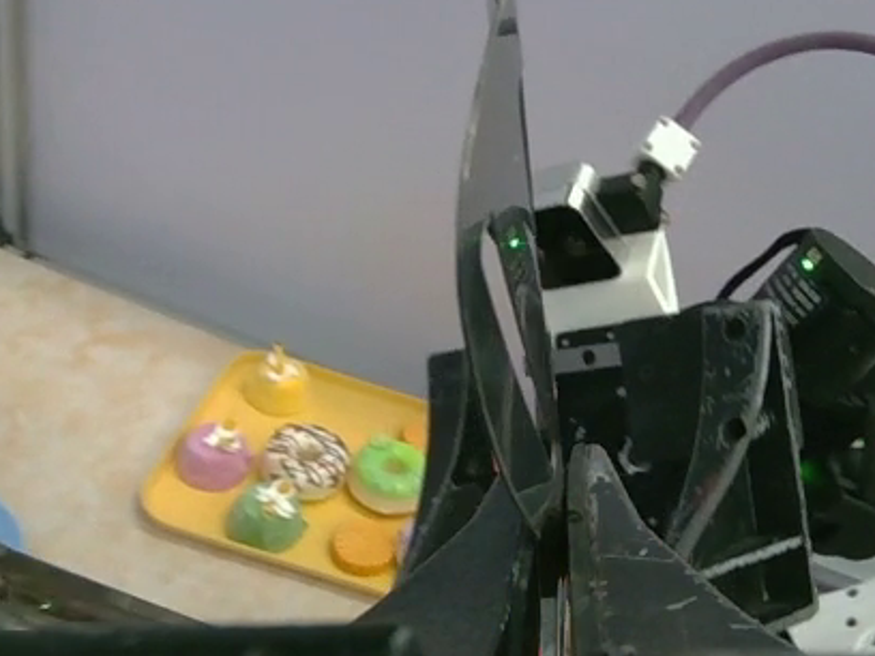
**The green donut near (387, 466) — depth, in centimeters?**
Roughly 75.8 cm

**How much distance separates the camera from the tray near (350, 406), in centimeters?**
Roughly 83.8 cm

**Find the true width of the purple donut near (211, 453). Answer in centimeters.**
Roughly 5.4 cm

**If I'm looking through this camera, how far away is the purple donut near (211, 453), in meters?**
Roughly 0.714 m

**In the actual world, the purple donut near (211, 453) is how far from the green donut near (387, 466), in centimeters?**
Roughly 13.6 cm

